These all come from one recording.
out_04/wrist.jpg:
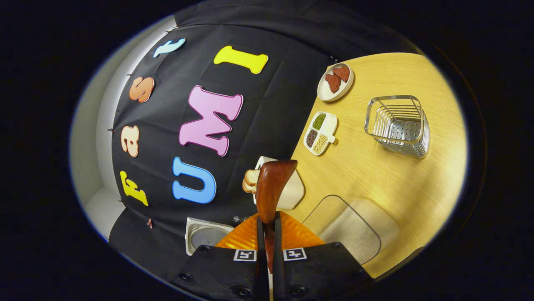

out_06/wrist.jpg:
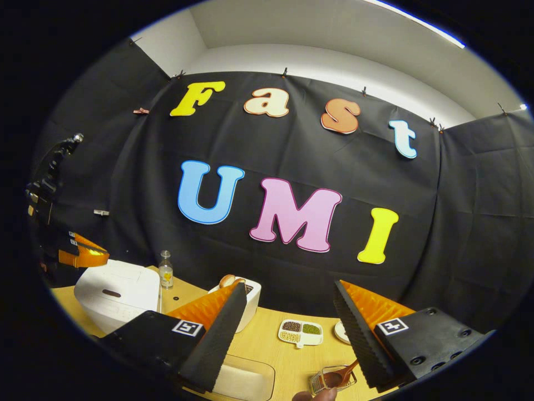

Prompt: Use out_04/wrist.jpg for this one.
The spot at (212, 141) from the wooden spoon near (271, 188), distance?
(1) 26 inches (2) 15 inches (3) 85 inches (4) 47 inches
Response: 1

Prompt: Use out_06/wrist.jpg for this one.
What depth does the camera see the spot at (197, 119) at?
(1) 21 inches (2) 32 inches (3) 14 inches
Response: 2

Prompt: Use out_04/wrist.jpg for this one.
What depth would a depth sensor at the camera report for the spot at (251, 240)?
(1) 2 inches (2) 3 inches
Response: 2

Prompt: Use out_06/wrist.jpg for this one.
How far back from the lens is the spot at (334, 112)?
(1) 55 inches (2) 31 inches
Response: 2

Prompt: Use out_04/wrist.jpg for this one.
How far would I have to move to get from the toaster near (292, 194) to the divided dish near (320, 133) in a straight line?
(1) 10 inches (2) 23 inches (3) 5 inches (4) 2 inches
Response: 1

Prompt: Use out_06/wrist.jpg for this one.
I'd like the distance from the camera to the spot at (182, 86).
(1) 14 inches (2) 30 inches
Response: 2

